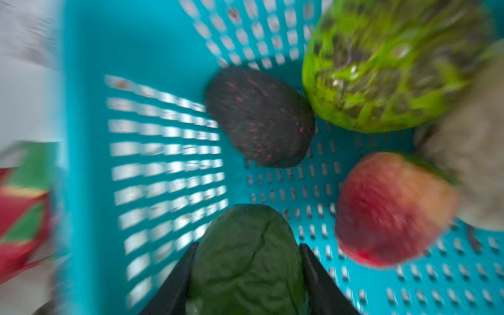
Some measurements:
The true length of the dark avocado at (261, 113), not its pixel size, is 8.1 cm.
When the dark avocado at (261, 113) and the bright green bumpy fruit at (396, 56) are compared by distance to the camera, the closer is the bright green bumpy fruit.
The 3D distance between the teal basket at (158, 172) and the dark avocado at (261, 113) comes to 6.7 cm.
The dark avocado at (261, 113) measures 5.0 cm across.
